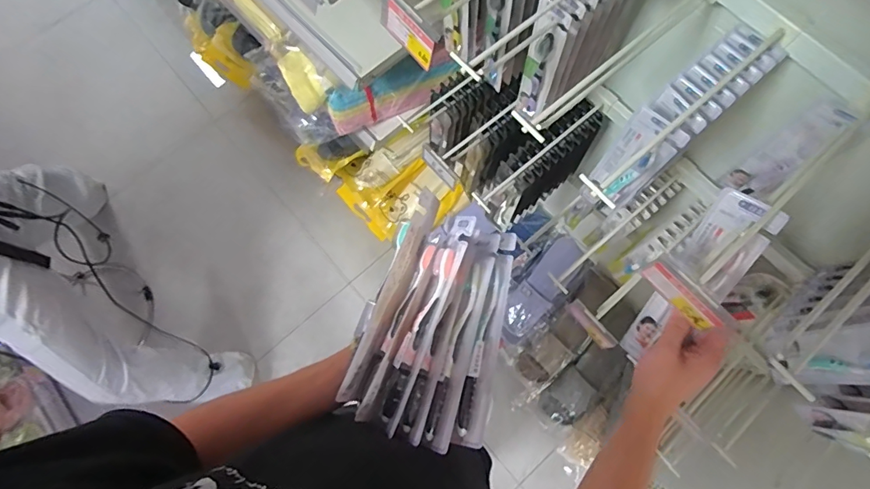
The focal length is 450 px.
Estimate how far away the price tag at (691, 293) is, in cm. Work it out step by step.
Edges: (660, 257), (735, 330)
Physical size across the line of sight ≈ 8.9 cm
Size in pixels = sqrt((735 - 660)^2 + (330 - 257)^2) = 105 px
Distance = focal length * physical size / size in pixels = 450 * 8.9 / 105 = 38.1 cm
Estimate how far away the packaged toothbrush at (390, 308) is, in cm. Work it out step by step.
Edges: (436, 197), (339, 403)
Physical size across the line of sight ≈ 24.3 cm
Size in pixels = sqrt((436 - 339)^2 + (403 - 197)^2) = 228 px
Distance = focal length * physical size / size in pixels = 450 * 24.3 / 228 = 48.0 cm
